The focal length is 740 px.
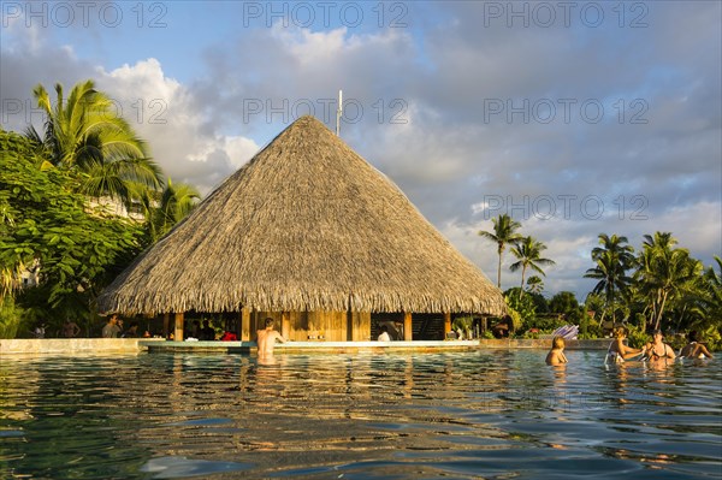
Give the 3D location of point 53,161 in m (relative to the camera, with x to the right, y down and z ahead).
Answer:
(-11.02, -2.80, 26.42)

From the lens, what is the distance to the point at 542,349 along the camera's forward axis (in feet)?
87.0

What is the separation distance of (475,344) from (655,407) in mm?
15666

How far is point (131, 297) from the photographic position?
19672mm

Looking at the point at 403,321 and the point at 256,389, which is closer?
the point at 256,389

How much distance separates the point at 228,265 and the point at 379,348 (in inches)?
181

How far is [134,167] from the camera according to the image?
27703 mm

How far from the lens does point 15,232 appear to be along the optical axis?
19.7 metres

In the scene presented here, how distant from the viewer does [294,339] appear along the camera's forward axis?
68.6ft

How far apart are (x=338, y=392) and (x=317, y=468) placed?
14.1ft

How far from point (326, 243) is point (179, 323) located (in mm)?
4722

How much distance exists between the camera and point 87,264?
21281 mm

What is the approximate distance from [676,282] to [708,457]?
45217 millimetres

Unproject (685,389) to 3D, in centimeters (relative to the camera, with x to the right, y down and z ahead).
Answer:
(388, 178, 881)

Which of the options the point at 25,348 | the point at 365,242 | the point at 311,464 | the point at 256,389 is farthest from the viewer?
the point at 365,242

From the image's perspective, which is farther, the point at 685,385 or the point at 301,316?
the point at 301,316

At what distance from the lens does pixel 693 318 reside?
4628cm

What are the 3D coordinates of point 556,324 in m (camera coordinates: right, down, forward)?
(9.62, 4.14, 36.25)

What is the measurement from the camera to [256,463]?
4074mm

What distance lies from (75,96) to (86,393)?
21.5 meters

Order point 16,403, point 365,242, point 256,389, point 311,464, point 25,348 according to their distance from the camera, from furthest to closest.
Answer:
point 365,242, point 25,348, point 256,389, point 16,403, point 311,464

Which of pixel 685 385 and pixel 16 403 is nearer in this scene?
pixel 16 403

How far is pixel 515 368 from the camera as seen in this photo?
13430 millimetres
